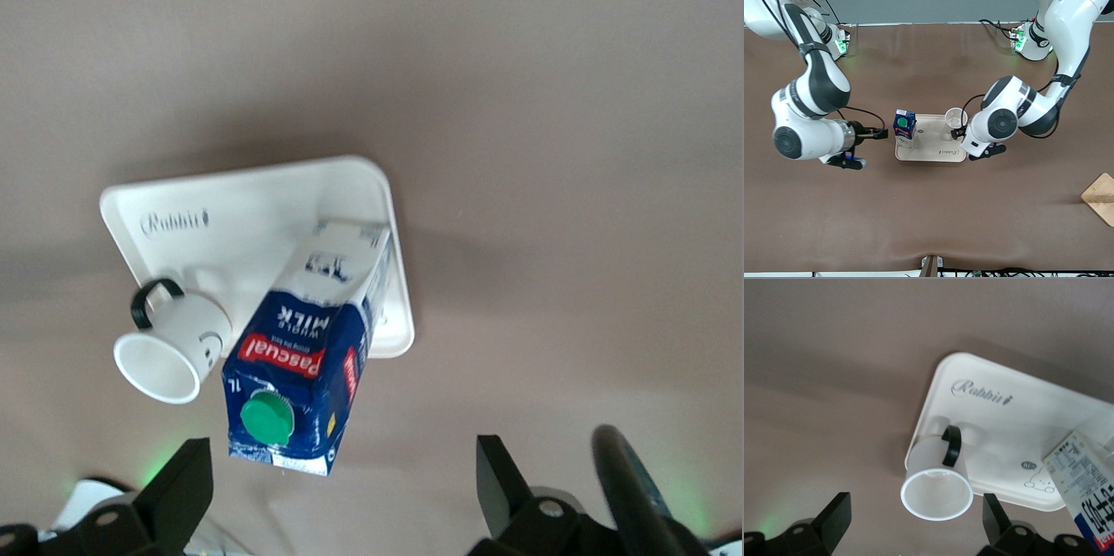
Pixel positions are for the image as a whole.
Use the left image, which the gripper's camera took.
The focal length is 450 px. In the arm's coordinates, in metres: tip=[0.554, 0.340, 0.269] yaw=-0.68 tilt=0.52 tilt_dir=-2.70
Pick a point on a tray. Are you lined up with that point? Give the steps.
Tray: at (233, 208)
Where the gripper would land: (433, 182)
Error right in the picture ~ -0.191 m
Error up in the picture ~ -0.041 m
Picture right, in the arm's axes = (cos(yaw), sin(yaw)) = (cos(-0.68), sin(-0.68)) = (0.778, -0.629)
Picture up, in the arm's axes = (-sin(yaw), cos(yaw)) = (0.629, 0.778)
Move = error right * picture right + error up * picture up = -0.191 * (0.778, -0.629) + (-0.041) * (0.629, 0.778) = (-0.174, 0.088) m
Target = tip + move = (0.554, 0.340) + (-0.174, 0.088) = (0.380, 0.428) m
Distance to move = sqrt((-0.174)**2 + 0.088**2) = 0.195 m
Lined up (within 0.02 m)? 0.195 >= 0.02, so no
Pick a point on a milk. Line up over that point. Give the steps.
Milk: at (307, 360)
Where the gripper would land: (433, 182)
Error right in the picture ~ -0.052 m
Error up in the picture ~ -0.054 m
Picture right, in the arm's axes = (cos(yaw), sin(yaw)) = (cos(-0.68), sin(-0.68)) = (0.778, -0.629)
Picture up, in the arm's axes = (-sin(yaw), cos(yaw)) = (0.629, 0.778)
Move = error right * picture right + error up * picture up = -0.052 * (0.778, -0.629) + (-0.054) * (0.629, 0.778) = (-0.074, -0.009) m
Target = tip + move = (0.554, 0.340) + (-0.074, -0.009) = (0.480, 0.331) m
Distance to move = sqrt((-0.074)**2 + (-0.009)**2) = 0.075 m
Lined up before the move (within 0.02 m)? 0.075 >= 0.02, so no
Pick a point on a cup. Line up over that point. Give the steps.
Cup: at (174, 349)
Where the gripper would land: (433, 182)
Error right in the picture ~ -0.225 m
Error up in the picture ~ -0.148 m
Picture right, in the arm's axes = (cos(yaw), sin(yaw)) = (cos(-0.68), sin(-0.68)) = (0.778, -0.629)
Picture up, in the arm's axes = (-sin(yaw), cos(yaw)) = (0.629, 0.778)
Move = error right * picture right + error up * picture up = -0.225 * (0.778, -0.629) + (-0.148) * (0.629, 0.778) = (-0.268, 0.026) m
Target = tip + move = (0.554, 0.340) + (-0.268, 0.026) = (0.286, 0.366) m
Distance to move = sqrt((-0.268)**2 + 0.026**2) = 0.269 m
Lined up before the move (within 0.02 m)? 0.269 >= 0.02, so no
